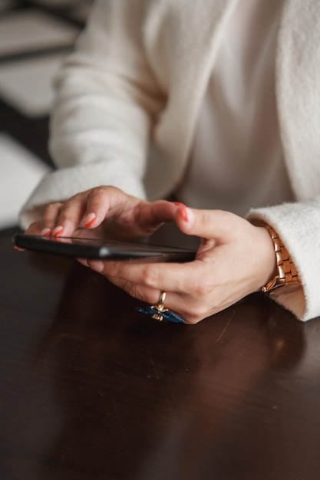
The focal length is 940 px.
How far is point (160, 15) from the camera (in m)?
1.01
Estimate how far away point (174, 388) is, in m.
0.72
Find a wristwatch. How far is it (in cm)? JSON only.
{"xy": [282, 265], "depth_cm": 80.4}
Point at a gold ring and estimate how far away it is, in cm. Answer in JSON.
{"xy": [161, 310], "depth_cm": 77.7}
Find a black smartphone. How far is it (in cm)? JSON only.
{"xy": [101, 248], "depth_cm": 68.6}
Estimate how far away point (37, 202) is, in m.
0.92
